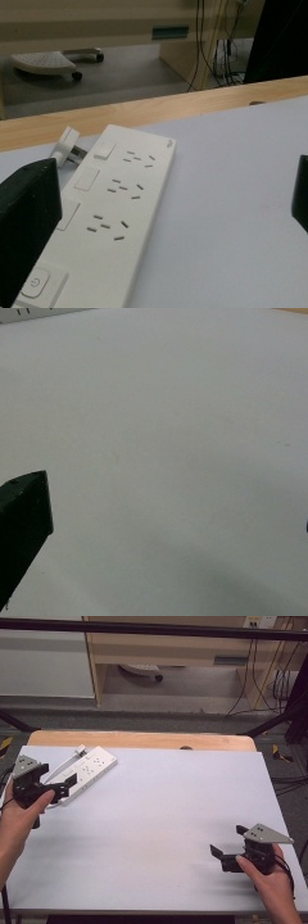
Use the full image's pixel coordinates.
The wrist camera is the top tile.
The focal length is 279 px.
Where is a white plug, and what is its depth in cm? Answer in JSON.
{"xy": [67, 146], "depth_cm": 28.8}
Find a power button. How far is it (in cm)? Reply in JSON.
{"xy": [35, 282], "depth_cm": 18.6}
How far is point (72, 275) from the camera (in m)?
0.194
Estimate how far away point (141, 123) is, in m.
0.429
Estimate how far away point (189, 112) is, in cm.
46.6
